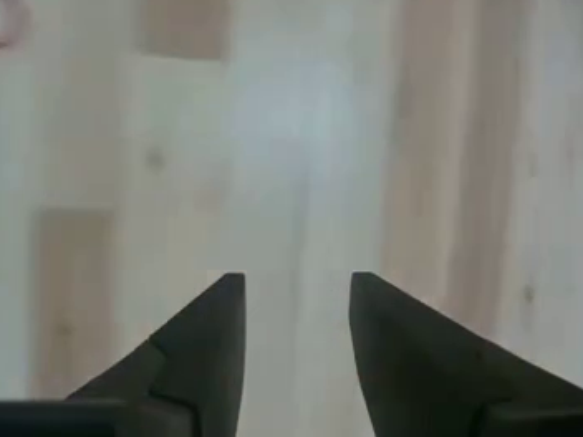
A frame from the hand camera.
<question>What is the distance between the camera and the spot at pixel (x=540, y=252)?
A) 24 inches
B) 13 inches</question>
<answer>B) 13 inches</answer>
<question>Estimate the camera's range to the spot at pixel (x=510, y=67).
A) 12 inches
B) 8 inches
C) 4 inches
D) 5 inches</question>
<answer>A) 12 inches</answer>
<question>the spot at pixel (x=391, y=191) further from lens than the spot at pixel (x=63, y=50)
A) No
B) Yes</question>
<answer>B) Yes</answer>
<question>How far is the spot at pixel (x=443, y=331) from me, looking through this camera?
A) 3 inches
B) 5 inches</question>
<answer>A) 3 inches</answer>
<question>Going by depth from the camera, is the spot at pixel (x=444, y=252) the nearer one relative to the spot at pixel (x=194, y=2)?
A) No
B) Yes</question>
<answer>A) No</answer>
